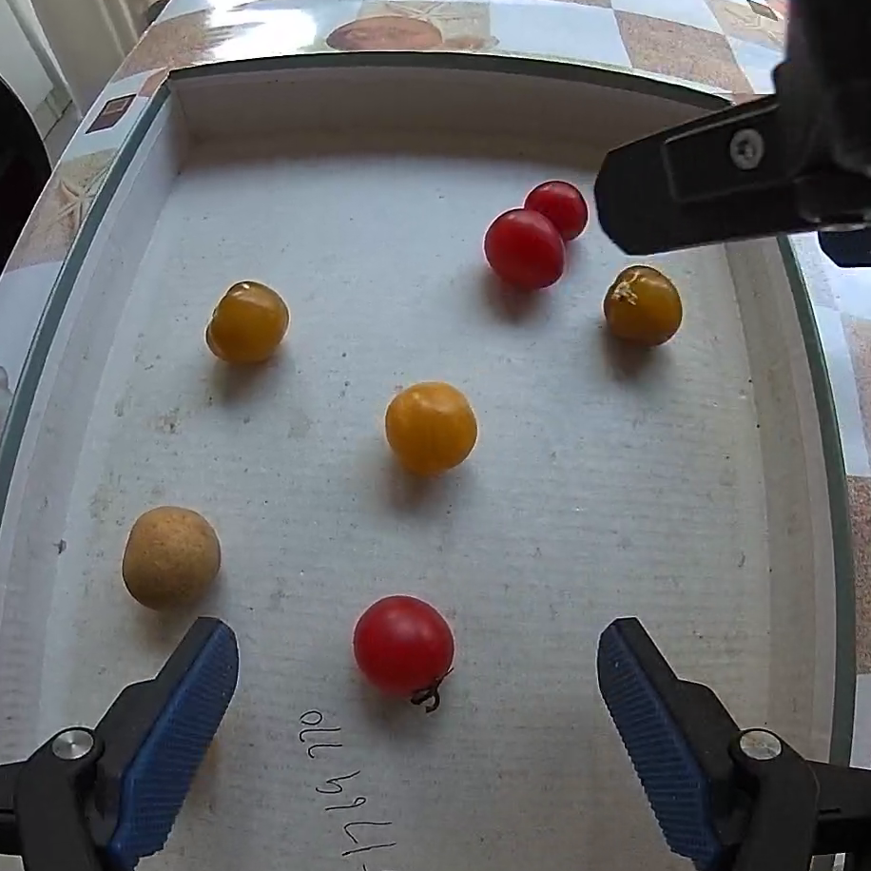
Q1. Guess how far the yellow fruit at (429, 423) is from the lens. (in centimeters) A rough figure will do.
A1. 14 centimeters.

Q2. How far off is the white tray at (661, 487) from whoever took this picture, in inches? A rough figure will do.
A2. 6 inches.

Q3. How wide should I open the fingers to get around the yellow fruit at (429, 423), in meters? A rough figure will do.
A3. 0.02 meters.

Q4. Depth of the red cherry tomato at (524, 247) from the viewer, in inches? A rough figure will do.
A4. 6 inches.

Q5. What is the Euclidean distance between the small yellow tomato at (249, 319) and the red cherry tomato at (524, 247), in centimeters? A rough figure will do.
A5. 8 centimeters.

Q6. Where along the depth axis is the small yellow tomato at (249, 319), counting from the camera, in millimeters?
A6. 146 millimeters.

